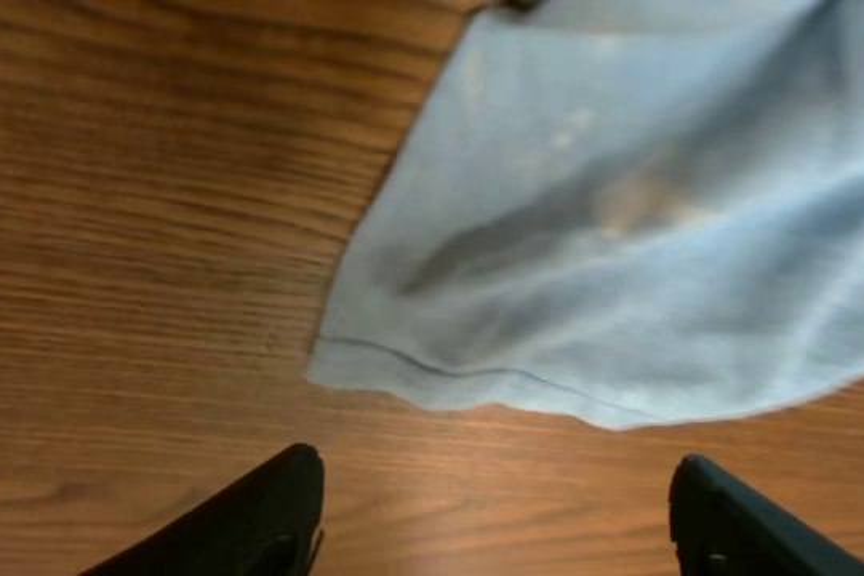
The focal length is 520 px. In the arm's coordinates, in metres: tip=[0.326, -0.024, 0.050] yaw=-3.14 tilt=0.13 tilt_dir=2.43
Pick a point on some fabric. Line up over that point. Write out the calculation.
Fabric: pixel (682, 231)
Spot straight below the gripper: (477, 301)
Error right in the image ~ 0.055 m
Error up in the image ~ 0.020 m
Image right, in the arm's axes = (cos(yaw), sin(yaw)) = (cos(-3.14), sin(-3.14)) = (-1.000, -0.002)
Image up, in the arm's axes = (-sin(yaw), cos(yaw)) = (0.002, -1.000)
Move = error right * image right + error up * image up = 0.055 * (-1.000, -0.002) + 0.020 * (0.002, -1.000) = (-0.055, -0.020) m
Goal = tip + move = (0.326, -0.024) + (-0.055, -0.020) = (0.271, -0.044) m
Length of the move = sqrt((-0.055)**2 + (-0.020)**2) = 0.059 m
Already lined up (within 0.02 m)? 0.059 >= 0.02, so no
